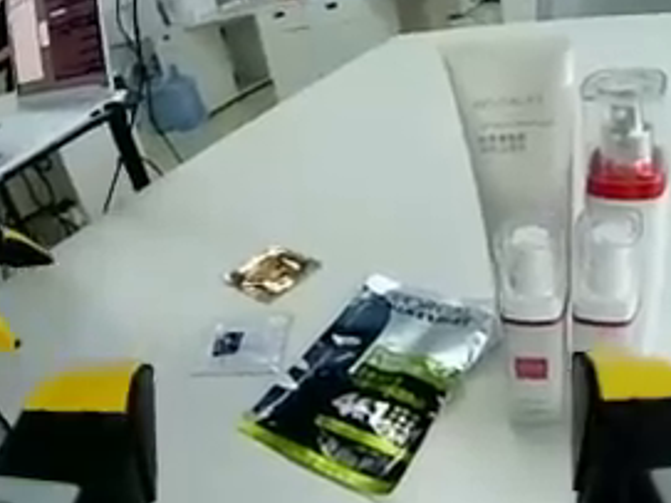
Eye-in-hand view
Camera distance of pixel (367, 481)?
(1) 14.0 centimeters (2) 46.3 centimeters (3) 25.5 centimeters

3

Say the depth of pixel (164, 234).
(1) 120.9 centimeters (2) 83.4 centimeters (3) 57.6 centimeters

3

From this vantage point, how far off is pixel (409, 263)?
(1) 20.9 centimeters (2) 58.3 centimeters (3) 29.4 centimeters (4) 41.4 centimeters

4

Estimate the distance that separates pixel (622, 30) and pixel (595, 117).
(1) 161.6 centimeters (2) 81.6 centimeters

2

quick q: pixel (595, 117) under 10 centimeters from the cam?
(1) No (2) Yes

1

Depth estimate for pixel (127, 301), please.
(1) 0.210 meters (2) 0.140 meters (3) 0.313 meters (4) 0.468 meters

4

